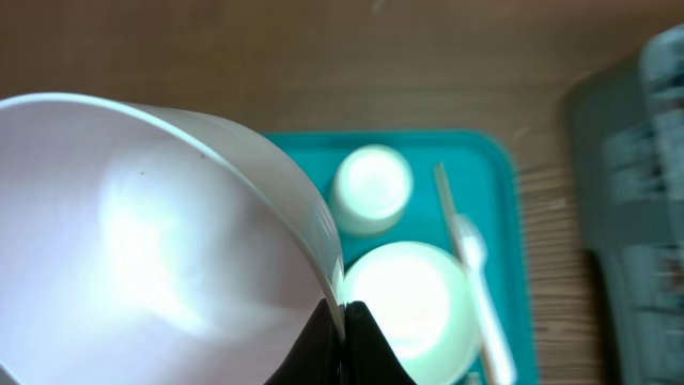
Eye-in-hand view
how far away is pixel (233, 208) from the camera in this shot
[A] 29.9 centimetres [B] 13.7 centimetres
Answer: B
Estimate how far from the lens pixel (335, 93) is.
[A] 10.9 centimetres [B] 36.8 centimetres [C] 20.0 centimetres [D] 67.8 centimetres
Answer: B
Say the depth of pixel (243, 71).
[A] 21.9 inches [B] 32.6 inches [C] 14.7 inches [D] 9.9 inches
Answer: C
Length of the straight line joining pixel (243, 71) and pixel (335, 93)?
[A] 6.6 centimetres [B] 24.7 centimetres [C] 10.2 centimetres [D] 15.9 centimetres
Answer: C
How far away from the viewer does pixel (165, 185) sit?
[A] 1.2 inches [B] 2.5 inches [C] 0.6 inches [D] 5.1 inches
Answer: D
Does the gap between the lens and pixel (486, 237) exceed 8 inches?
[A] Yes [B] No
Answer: A
